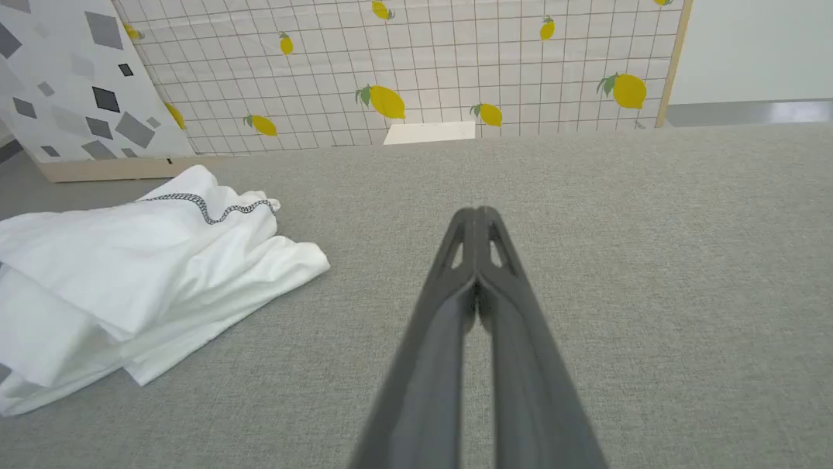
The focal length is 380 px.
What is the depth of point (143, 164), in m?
1.077
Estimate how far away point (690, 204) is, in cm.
31.4
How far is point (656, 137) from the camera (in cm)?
42.2
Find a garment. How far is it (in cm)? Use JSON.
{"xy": [132, 284], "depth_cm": 19.4}
